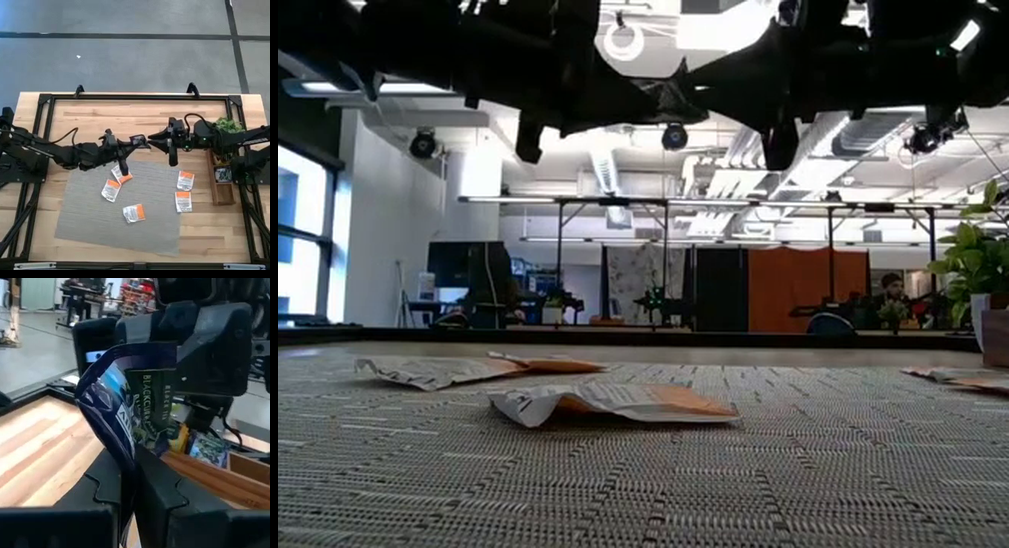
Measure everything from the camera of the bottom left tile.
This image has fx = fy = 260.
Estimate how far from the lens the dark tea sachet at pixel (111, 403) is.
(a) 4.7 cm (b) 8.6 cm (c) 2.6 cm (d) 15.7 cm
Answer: (b) 8.6 cm
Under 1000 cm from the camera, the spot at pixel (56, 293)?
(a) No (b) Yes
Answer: (b) Yes
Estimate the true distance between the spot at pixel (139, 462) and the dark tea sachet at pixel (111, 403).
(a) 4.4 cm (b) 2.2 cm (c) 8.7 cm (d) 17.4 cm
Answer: (b) 2.2 cm
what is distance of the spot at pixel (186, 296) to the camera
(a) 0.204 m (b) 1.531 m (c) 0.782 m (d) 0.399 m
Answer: (a) 0.204 m
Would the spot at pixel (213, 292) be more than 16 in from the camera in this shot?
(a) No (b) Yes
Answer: (a) No
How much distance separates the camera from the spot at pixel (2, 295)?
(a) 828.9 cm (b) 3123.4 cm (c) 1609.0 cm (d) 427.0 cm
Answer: (d) 427.0 cm
